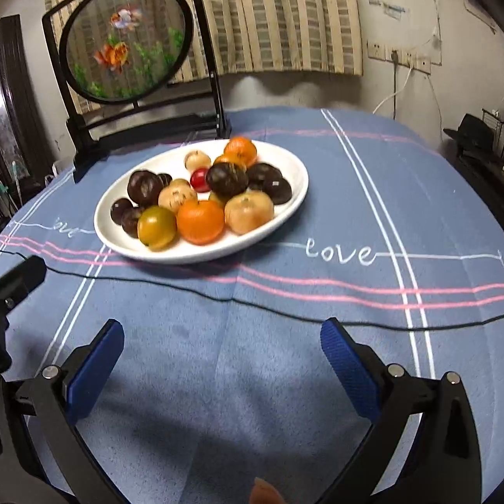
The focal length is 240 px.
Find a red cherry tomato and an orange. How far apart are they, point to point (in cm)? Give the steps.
Red cherry tomato: at (197, 179), depth ≈ 27.9 cm
Orange: at (199, 219), depth ≈ 20.6 cm
Offset across the image ≈ 6.1 cm
Depth offset = 27.9 − 20.6 = 7.3 cm
Distance = √(offset across the image² + depth offset²) = √(6.1² + 7.3²) = 9.5 cm
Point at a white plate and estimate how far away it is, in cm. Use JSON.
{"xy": [288, 167], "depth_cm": 27.5}
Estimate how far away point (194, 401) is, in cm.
13.2
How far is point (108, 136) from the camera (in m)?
0.454
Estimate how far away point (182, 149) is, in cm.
35.0
